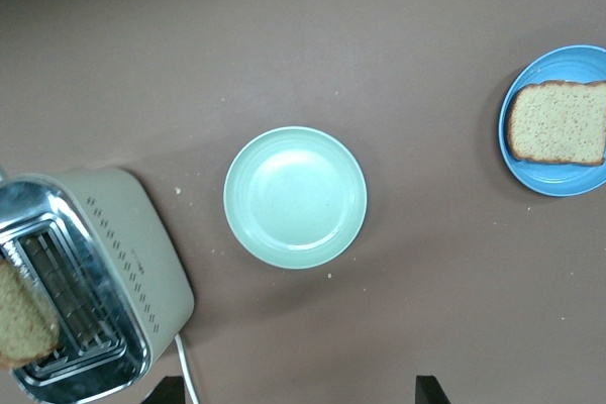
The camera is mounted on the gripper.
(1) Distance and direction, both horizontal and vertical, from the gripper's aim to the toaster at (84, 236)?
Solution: 0.235 metres left, then 0.042 metres up
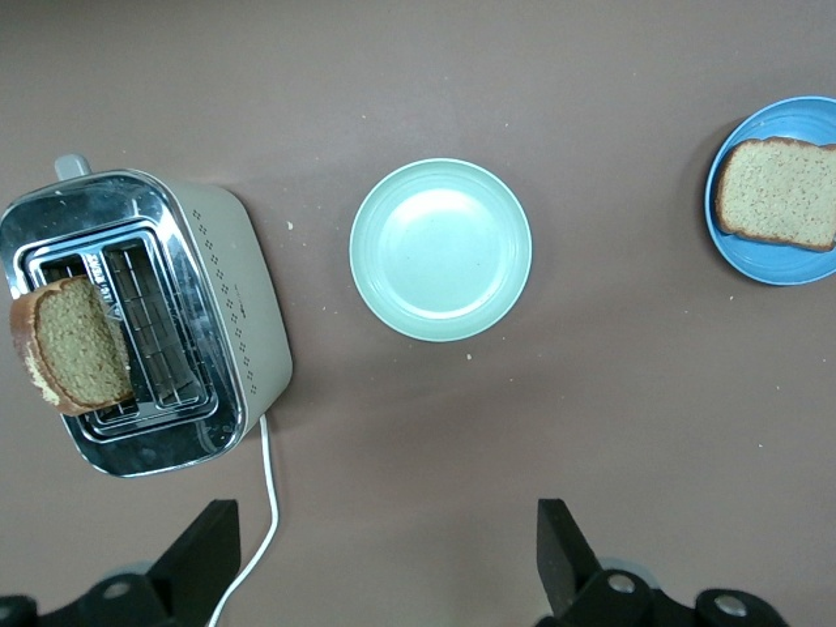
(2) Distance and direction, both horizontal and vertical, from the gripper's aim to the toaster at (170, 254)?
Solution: 0.187 metres left, then 0.093 metres up
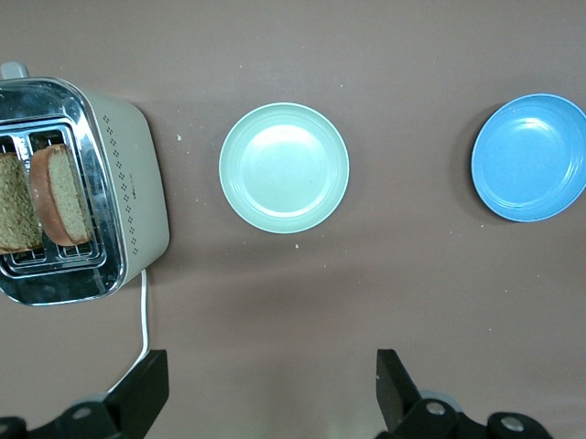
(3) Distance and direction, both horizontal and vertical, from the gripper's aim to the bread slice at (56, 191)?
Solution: 0.225 metres left, then 0.077 metres up
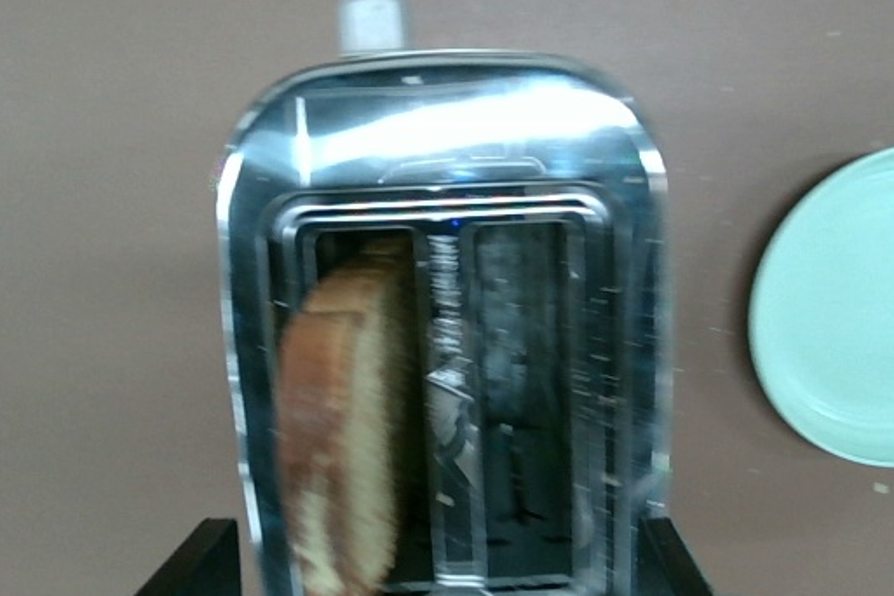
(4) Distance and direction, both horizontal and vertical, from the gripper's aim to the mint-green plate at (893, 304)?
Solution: 0.263 metres right, then 0.024 metres up
